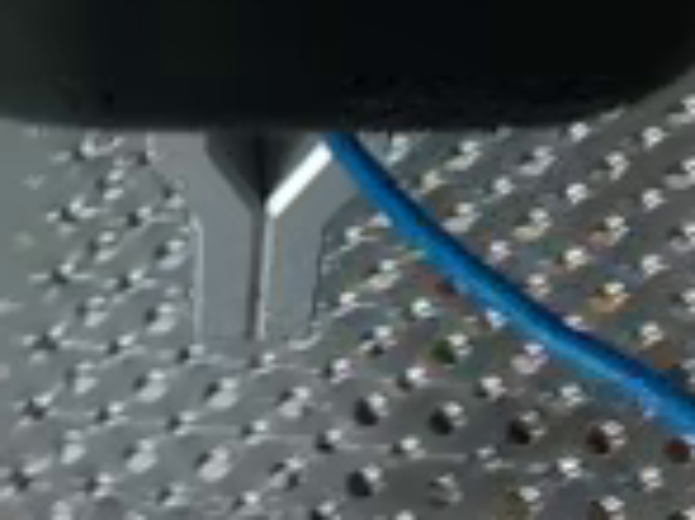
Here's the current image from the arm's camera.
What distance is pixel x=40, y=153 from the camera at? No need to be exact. Maybe 42 cm.
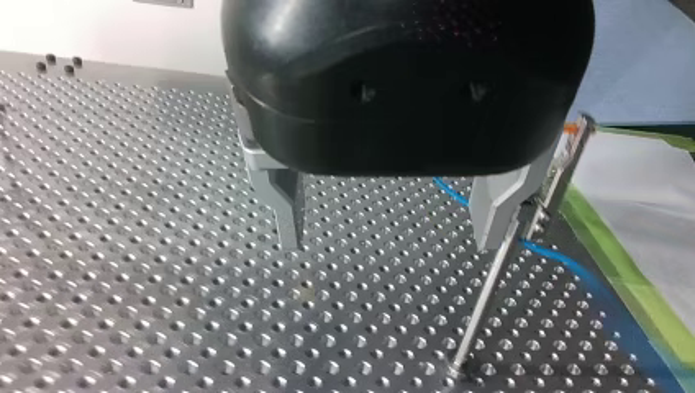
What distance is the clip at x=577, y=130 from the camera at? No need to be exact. Maybe 22 cm.
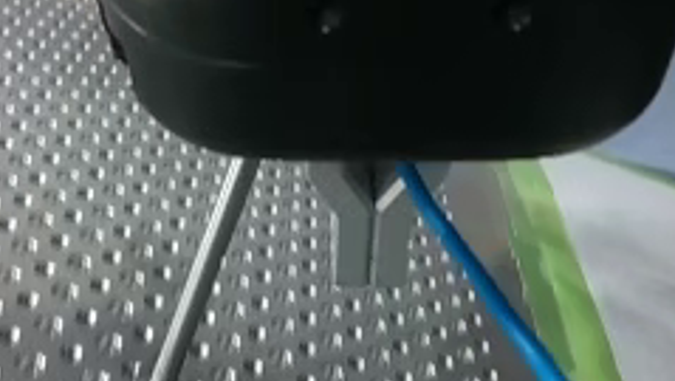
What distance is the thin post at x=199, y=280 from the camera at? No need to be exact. Maybe 24 cm.
